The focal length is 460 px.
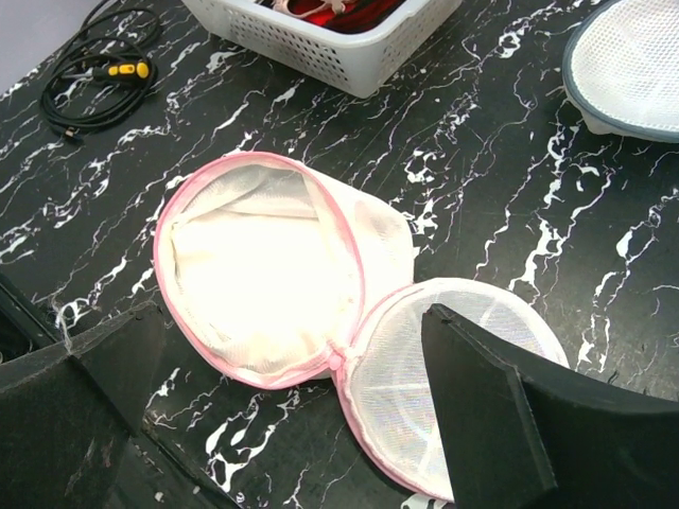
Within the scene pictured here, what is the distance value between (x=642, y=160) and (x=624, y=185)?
33mm

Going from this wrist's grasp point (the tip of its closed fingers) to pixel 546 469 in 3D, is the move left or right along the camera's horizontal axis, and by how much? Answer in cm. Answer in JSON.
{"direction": "right", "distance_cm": 4.9}

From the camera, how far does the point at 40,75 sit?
623mm

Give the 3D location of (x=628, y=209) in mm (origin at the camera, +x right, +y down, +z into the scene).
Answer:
(243, -38, 399)

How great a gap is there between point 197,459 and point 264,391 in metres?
0.07

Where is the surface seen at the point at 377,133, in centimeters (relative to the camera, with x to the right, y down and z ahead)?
(3.8, -12.6, 48.0)

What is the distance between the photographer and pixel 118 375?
110 mm

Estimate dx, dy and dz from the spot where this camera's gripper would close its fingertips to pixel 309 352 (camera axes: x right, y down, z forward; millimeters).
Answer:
(-5, 49, 170)

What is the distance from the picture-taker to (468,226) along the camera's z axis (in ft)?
1.35

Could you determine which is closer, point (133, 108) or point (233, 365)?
point (233, 365)

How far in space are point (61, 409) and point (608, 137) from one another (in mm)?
484

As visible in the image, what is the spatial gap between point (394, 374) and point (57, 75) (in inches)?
23.45

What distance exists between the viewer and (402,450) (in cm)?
31.0

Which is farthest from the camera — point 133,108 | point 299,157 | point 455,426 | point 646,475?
point 133,108

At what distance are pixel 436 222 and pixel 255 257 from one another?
165 millimetres

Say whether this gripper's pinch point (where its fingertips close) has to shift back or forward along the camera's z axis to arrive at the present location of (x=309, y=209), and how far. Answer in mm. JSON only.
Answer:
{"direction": "forward", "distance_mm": 217}

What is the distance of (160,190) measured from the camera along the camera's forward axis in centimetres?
48.5

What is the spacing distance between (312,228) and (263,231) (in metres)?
0.04

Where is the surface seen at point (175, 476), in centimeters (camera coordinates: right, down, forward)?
(-12.7, 17.1, 34.4)

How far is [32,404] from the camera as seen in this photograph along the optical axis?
0.07 metres

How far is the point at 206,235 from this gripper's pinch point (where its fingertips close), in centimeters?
22.5

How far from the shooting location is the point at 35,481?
0.08 m

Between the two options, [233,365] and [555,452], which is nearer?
[555,452]

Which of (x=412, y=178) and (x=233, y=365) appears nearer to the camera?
(x=233, y=365)

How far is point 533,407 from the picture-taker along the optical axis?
78mm

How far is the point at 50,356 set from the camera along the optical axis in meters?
0.09

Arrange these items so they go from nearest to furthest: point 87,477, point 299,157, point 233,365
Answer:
1. point 87,477
2. point 233,365
3. point 299,157
